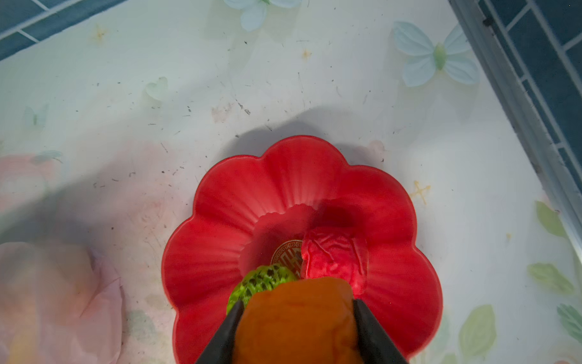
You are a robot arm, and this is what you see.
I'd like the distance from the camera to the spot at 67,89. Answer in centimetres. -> Roughly 33.3 cm.
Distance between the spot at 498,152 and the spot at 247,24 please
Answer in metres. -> Roughly 0.345 m.
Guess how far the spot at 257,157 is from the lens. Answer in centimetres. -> Roughly 22.0 cm.
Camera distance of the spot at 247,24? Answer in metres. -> Roughly 0.305 m.
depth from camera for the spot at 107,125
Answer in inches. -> Roughly 12.4 in.
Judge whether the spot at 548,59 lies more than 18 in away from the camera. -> Nope.
